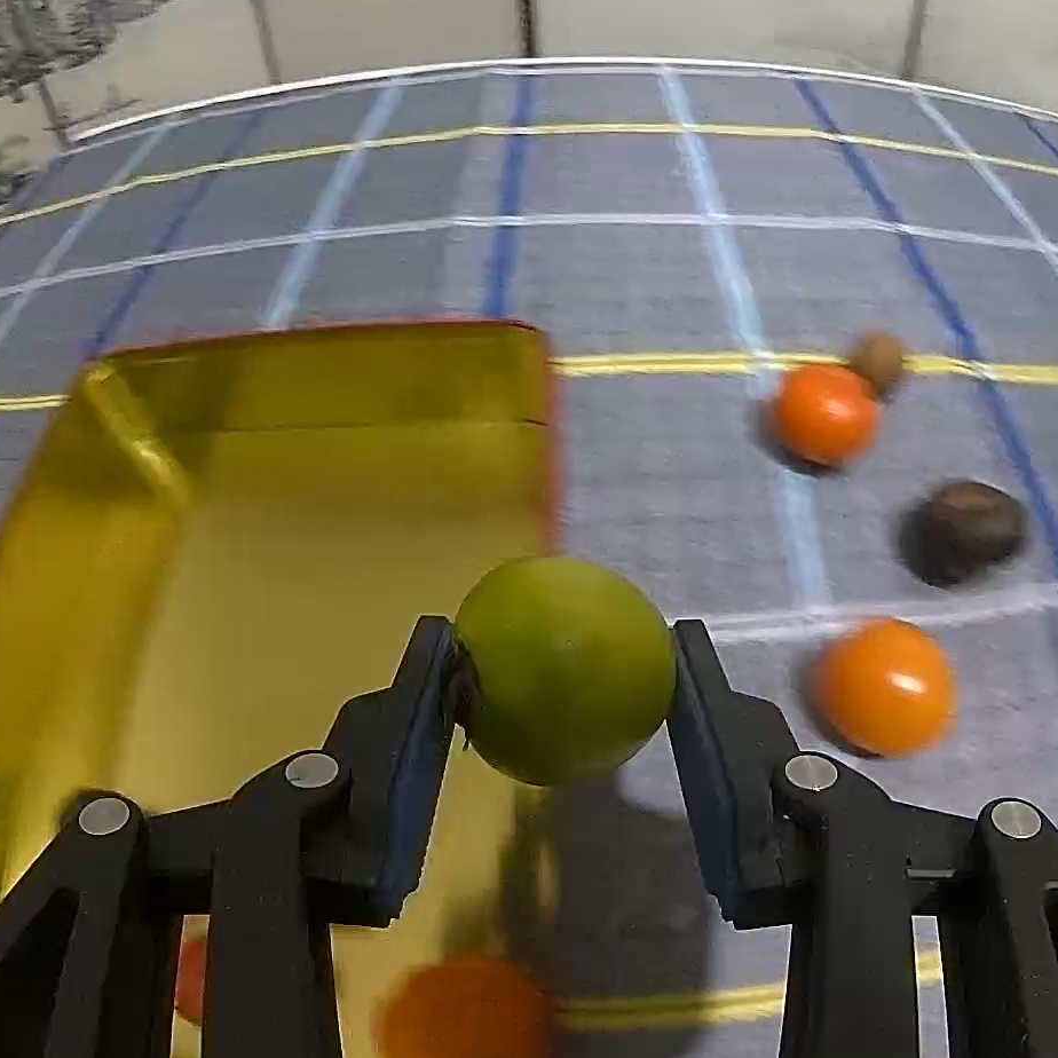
Question: If the robot collected items in top-down order as shown in the photo, which of the orange fruit @ (466, 1036) or the green round fruit @ (563, 672) would be collected earlier?
Answer: The green round fruit.

Question: If the photo is rotated 90 degrees clockwise, which ends up farther right: the orange fruit @ (466, 1036) or the green round fruit @ (563, 672)?
Answer: The green round fruit.

